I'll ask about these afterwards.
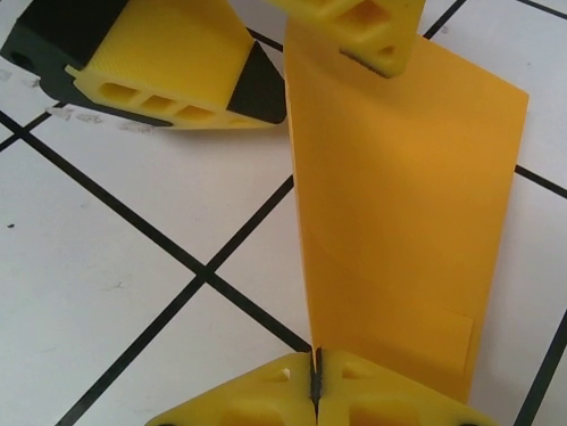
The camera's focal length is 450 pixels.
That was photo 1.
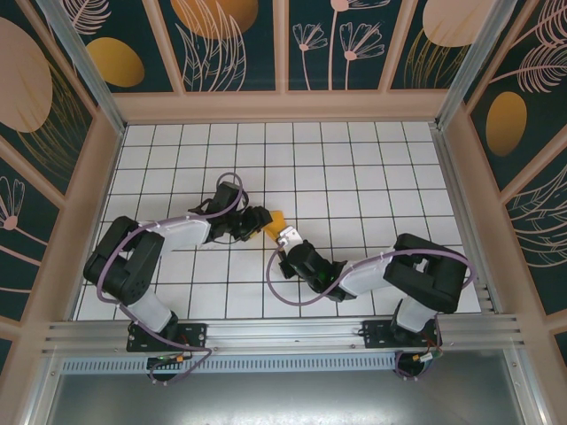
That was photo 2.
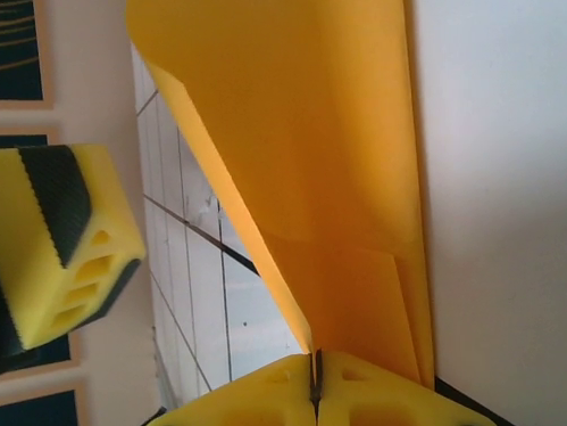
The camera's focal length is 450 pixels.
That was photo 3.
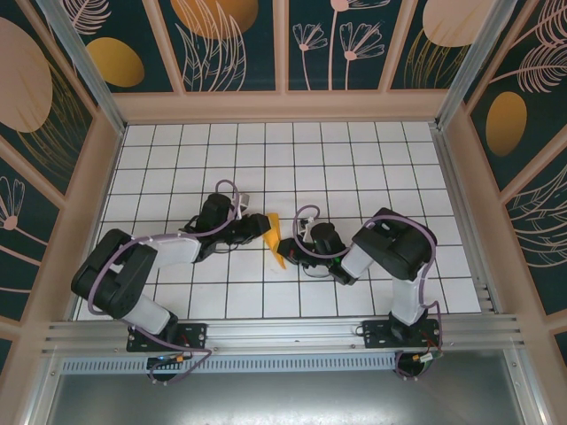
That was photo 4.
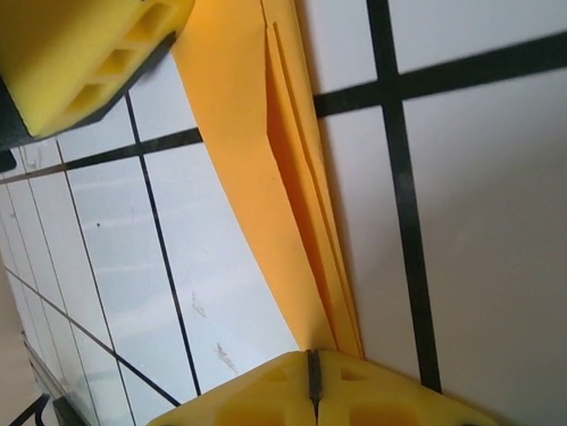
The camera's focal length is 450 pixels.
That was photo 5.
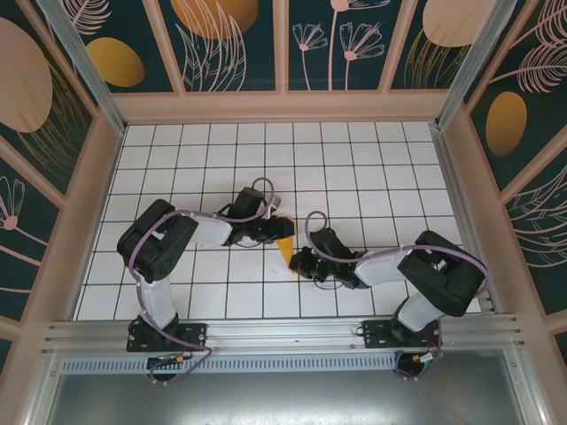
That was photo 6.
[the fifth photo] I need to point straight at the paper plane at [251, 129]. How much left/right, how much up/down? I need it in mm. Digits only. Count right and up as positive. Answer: -13, 47
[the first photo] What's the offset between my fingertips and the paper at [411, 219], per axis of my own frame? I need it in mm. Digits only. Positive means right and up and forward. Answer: 29, 9, 54
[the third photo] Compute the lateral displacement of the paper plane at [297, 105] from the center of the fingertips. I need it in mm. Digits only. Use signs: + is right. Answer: -4
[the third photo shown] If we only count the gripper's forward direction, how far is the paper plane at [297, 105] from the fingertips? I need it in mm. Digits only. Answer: 21
